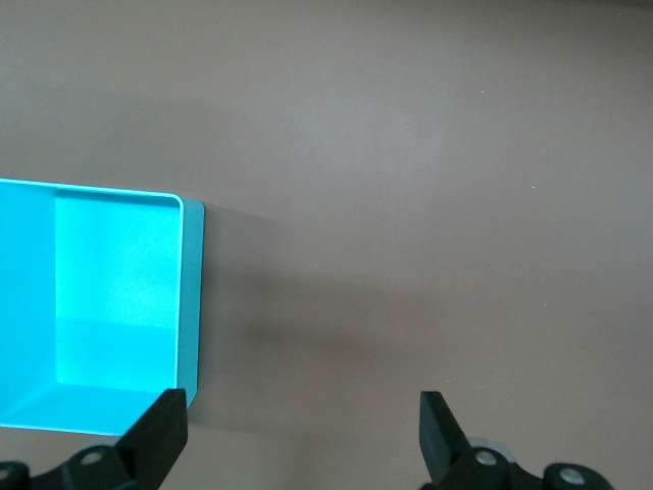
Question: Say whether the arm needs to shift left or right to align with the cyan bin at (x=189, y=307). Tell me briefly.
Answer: The answer is left.

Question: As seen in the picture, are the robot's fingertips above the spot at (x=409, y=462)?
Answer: Yes.

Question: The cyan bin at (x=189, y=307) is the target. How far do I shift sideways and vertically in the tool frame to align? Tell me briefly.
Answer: Move 0.182 metres left and 0.050 metres down.

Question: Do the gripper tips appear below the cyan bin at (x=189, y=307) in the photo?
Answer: Yes.

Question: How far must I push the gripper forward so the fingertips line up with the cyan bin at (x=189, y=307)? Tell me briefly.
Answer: Around 0.371 metres to go.

